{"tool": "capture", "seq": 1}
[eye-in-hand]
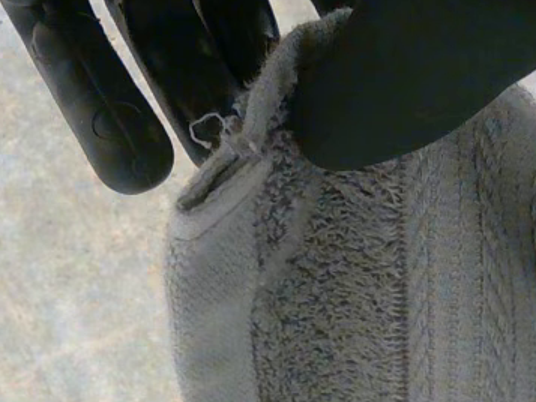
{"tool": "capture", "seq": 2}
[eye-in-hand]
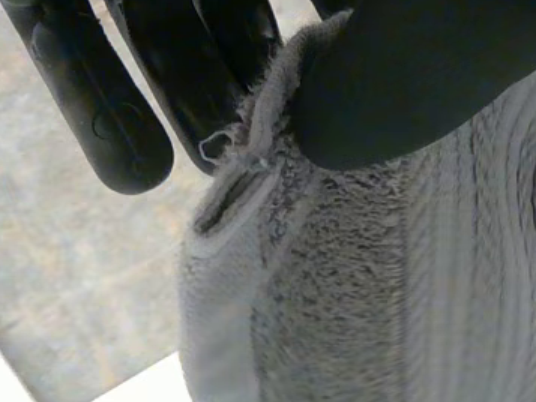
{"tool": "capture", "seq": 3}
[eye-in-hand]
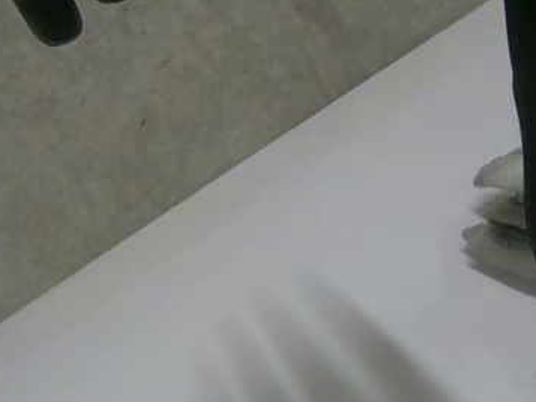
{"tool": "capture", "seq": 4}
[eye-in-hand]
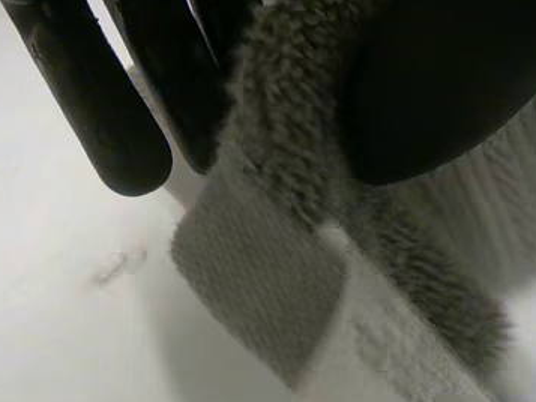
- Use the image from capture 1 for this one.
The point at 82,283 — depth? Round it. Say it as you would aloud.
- sixty-seven centimetres
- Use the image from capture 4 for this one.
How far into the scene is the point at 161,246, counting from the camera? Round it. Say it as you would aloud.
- twenty-four centimetres
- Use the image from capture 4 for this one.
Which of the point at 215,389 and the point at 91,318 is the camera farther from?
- the point at 91,318
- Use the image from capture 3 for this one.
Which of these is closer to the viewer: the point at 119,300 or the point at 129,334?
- the point at 129,334
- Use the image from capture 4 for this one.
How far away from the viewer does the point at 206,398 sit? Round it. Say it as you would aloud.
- nineteen centimetres
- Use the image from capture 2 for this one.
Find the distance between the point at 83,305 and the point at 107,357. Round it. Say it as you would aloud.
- seven centimetres
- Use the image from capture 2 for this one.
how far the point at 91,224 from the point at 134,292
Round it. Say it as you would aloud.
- ten centimetres
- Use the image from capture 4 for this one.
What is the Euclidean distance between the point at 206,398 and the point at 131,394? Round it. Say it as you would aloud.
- three centimetres
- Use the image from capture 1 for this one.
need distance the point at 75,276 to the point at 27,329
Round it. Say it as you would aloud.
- eight centimetres
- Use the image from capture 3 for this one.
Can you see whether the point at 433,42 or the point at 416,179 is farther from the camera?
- the point at 433,42
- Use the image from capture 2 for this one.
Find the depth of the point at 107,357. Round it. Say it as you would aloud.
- seventy-six centimetres
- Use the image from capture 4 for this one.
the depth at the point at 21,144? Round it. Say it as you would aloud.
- thirty-seven centimetres
